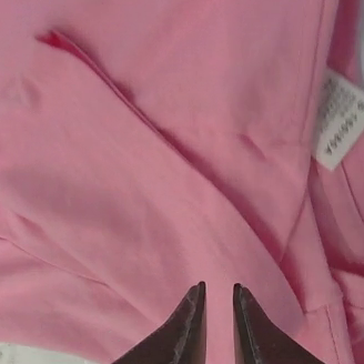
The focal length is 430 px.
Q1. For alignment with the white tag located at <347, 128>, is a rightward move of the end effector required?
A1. yep

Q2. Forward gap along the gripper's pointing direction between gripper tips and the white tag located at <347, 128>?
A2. around 0.061 m

